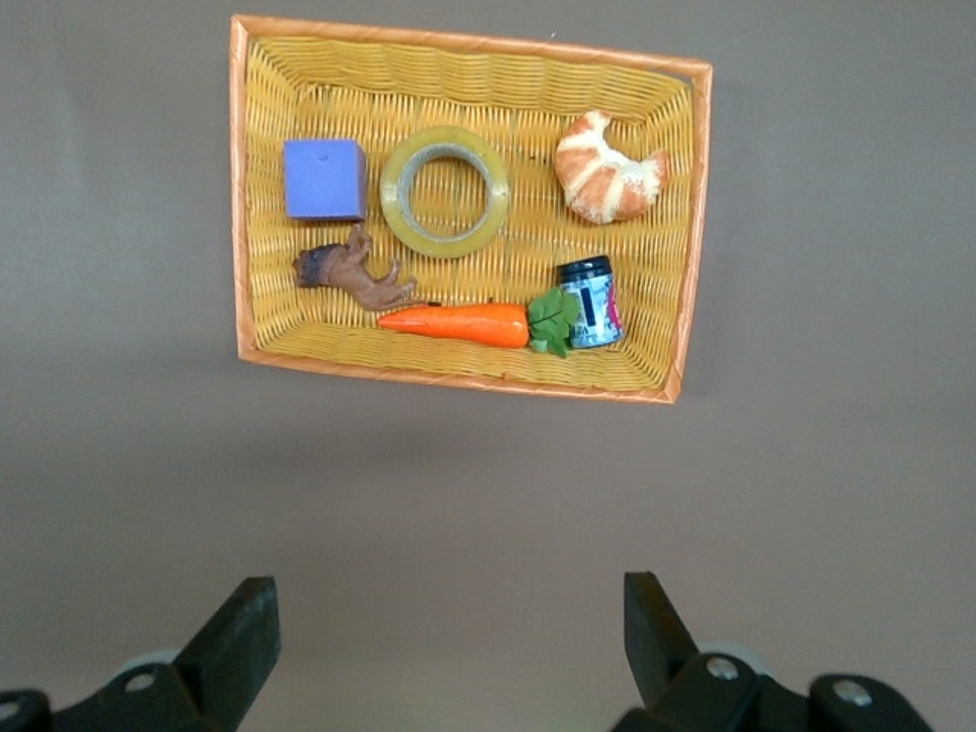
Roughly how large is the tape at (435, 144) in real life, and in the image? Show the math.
Physical span ≈ 10.9 cm
Edges: (444, 127), (444, 256)
Apparent span = 256 - 127 = 129 px
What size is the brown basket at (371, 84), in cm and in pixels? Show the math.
Physical span ≈ 39.6 cm
Edges: (234, 191), (702, 232)
Apparent span = sqrt((702 - 234)^2 + (232 - 191)^2) = 470 px
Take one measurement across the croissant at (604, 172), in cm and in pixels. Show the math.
Physical span ≈ 9.4 cm
Edges: (560, 143), (651, 202)
Apparent span = sqrt((651 - 560)^2 + (202 - 143)^2) = 108 px
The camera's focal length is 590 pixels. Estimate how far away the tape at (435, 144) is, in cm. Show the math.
Depth = focal length * physical span / apparent span = 590 * 10.9 / 129 = 49.9 cm
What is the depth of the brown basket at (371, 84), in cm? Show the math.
Depth = focal length * physical span / apparent span = 590 * 39.6 / 470 = 49.7 cm
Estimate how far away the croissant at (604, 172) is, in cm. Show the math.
Depth = focal length * physical span / apparent span = 590 * 9.4 / 108 = 51.4 cm
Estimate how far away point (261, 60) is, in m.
0.494
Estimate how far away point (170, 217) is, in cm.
56.0
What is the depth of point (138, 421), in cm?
59.2
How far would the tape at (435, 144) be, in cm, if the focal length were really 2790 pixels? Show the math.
Depth = focal length * physical span / apparent span = 2790 * 10.9 / 129 = 235.7 cm
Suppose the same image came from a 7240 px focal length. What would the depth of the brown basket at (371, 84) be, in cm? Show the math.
Depth = focal length * physical span / apparent span = 7240 * 39.6 / 470 = 610.0 cm
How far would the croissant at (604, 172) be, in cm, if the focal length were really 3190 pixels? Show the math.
Depth = focal length * physical span / apparent span = 3190 * 9.4 / 108 = 277.6 cm
